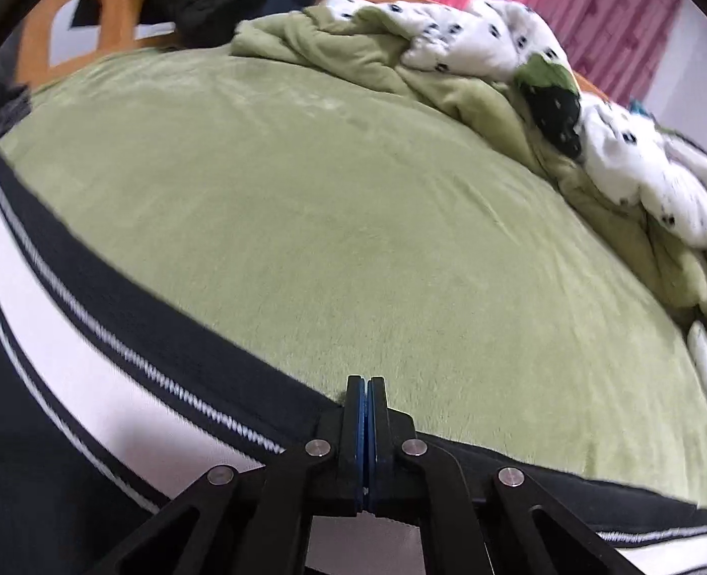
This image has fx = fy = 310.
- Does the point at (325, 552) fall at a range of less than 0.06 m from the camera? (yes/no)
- No.
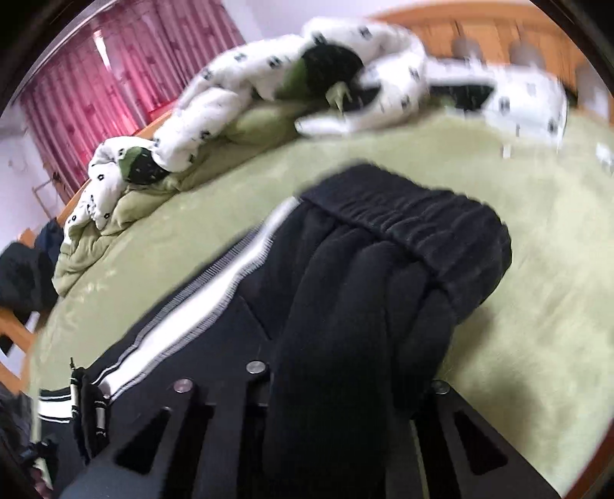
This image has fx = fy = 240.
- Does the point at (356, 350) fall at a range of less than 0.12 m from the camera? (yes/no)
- Yes.
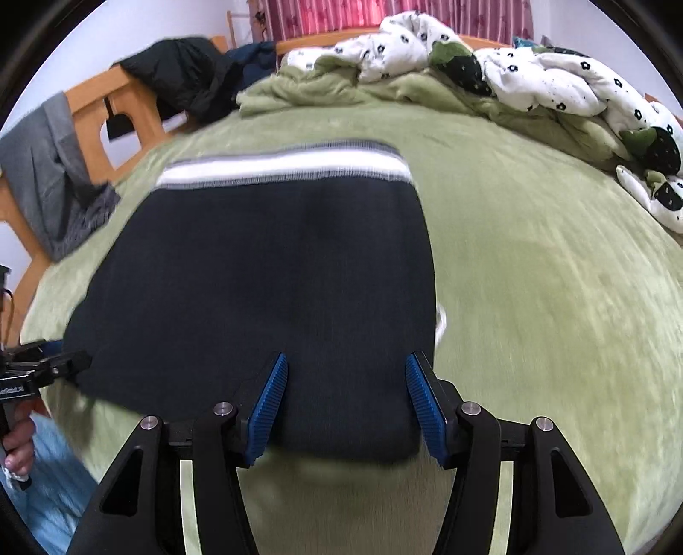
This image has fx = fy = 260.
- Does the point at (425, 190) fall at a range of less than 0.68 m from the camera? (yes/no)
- Yes.
